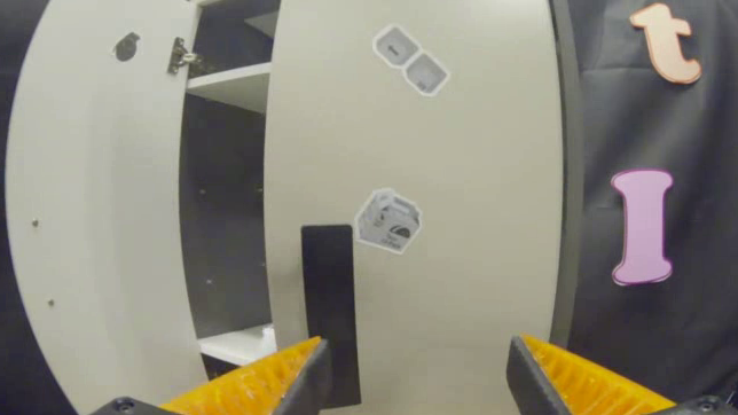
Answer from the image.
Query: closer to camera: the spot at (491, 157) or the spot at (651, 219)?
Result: the spot at (491, 157)
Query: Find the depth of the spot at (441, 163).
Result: 31.4 cm
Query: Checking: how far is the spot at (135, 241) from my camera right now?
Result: 40.8 cm
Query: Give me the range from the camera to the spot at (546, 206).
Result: 30.6 cm
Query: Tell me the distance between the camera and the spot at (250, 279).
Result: 66.1 cm
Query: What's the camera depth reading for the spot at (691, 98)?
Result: 64.9 cm
